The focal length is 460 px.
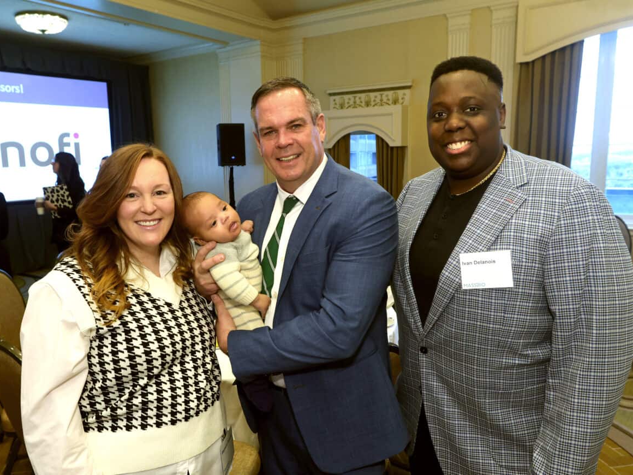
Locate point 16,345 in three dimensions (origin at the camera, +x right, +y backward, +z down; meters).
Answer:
(-1.60, -2.44, 0.57)

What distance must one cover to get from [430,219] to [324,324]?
52cm

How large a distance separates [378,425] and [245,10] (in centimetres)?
662

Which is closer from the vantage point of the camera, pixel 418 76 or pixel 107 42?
pixel 418 76

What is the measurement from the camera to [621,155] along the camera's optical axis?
5.15 metres

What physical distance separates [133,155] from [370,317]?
2.64 feet

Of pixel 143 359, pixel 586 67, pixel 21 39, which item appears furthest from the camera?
pixel 21 39

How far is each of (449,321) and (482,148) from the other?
51 cm

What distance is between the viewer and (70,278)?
3.84 feet

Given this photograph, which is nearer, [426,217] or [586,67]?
[426,217]

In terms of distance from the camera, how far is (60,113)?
756cm

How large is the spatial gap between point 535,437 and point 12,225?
26.3 ft

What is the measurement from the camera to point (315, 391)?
1.36m

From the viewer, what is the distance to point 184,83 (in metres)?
8.24

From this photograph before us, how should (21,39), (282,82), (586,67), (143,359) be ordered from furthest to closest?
(21,39) > (586,67) > (282,82) > (143,359)

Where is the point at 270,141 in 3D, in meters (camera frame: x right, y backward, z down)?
(-0.15, -1.47, -0.31)

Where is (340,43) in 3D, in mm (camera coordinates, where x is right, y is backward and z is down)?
(339, -6567, -2770)

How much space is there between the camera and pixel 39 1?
515 cm

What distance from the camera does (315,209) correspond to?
53.6 inches

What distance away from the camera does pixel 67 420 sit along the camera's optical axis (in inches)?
44.9

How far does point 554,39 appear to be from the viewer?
497 centimetres

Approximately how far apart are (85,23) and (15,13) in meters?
0.85

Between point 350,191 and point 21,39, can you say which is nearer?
point 350,191
